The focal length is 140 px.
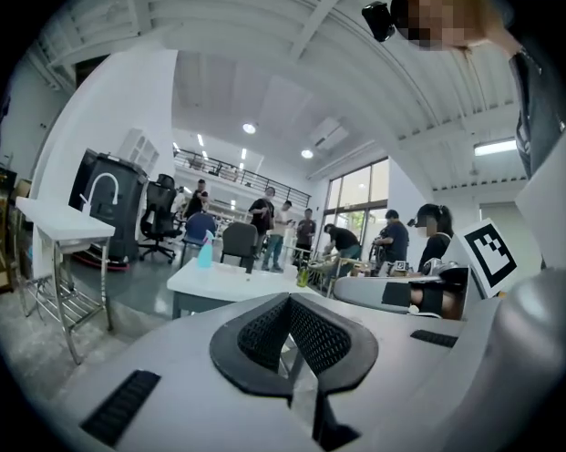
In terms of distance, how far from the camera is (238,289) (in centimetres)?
52.2

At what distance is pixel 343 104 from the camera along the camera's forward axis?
1151mm

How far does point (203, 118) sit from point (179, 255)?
6294mm

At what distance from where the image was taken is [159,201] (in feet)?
4.534

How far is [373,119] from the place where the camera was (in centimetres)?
123.3

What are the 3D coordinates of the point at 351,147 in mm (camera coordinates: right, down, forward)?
(2685, -3127, 4677)

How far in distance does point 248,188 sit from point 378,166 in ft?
17.306

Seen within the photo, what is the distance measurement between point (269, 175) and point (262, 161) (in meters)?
0.821

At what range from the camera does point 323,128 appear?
13.655ft

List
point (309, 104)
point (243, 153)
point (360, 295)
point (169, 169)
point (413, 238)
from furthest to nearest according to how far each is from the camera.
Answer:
point (243, 153)
point (309, 104)
point (169, 169)
point (413, 238)
point (360, 295)

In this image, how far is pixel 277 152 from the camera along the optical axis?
646.3 centimetres

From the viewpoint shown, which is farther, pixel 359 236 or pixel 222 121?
pixel 222 121

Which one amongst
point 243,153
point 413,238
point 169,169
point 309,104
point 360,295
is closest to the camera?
point 360,295

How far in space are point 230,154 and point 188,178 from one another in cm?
266.0

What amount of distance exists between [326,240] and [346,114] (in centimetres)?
498.4

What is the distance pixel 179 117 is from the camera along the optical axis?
14.856 feet

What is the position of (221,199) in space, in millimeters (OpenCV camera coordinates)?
(-2933, -1294, 6264)

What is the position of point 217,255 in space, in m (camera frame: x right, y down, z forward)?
(-1.486, 0.671, 2.923)

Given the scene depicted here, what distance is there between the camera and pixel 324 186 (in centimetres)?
662.7

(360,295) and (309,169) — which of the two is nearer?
(360,295)

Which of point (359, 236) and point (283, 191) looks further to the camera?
point (283, 191)

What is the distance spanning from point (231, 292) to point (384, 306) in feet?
1.648

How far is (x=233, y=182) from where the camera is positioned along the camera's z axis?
5662mm
